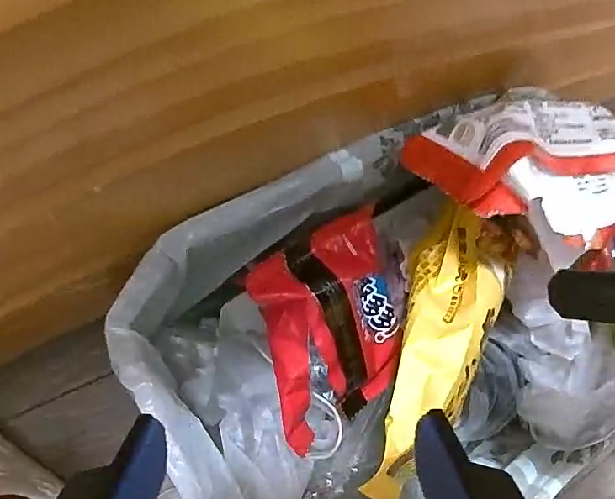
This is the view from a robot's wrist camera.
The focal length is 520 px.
I need to know: is pixel (98, 366) nearer the camera than pixel (544, 362) is?
a) Yes
b) No
Answer: b
Estimate the distance between the camera and pixel (106, 445).
a) 20 cm
b) 12 cm
c) 32 cm
d) 51 cm
Answer: c
Now find how far pixel (98, 366) is from pixel (39, 453).
a) 8 cm
b) 12 cm
Answer: a
Depth of pixel (39, 453) from the viewer?
a) 15 cm
b) 7 cm
c) 61 cm
d) 30 cm
Answer: d
distance camera pixel (230, 328)
a) 6 cm
b) 12 cm
c) 22 cm
Answer: c
Give the 3D distance separating pixel (230, 328) and pixel (106, 445).
a) 8 cm
b) 17 cm
Answer: b
